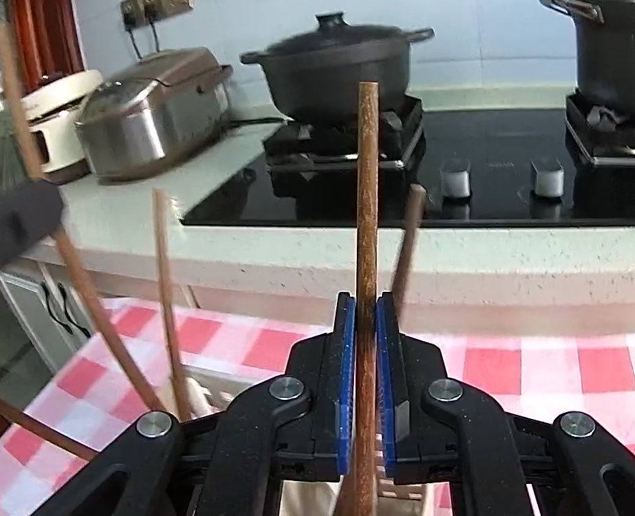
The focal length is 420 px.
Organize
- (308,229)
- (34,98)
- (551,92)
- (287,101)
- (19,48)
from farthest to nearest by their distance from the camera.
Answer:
(19,48), (34,98), (551,92), (287,101), (308,229)

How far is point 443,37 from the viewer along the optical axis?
2.463ft

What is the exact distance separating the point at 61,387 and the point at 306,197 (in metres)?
0.404

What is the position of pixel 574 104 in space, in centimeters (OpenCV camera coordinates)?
(38.9, -22.7, 52.4)

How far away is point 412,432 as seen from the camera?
7.5 cm

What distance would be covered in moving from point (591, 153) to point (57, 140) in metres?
1.032

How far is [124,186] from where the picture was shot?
75.1cm

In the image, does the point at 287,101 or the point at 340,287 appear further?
the point at 287,101

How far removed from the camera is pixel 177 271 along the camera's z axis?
480 millimetres

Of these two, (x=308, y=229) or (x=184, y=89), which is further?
(x=184, y=89)

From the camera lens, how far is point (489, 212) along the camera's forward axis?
408mm

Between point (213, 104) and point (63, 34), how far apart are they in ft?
2.361

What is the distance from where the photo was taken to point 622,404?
0.913 feet

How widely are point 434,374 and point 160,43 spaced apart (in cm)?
116.6

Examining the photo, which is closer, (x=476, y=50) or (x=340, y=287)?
(x=340, y=287)

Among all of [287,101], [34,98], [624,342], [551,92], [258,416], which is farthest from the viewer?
[34,98]

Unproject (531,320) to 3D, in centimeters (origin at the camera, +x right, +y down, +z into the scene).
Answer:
(20.0, 6.5, 36.3)

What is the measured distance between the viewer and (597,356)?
1.088 feet

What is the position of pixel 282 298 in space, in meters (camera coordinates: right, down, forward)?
(-0.038, 0.044, 0.456)

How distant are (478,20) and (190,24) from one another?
0.699 m

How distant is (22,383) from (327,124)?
1.540m

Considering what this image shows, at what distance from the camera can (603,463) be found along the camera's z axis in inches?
2.12

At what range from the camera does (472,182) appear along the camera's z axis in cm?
47.2
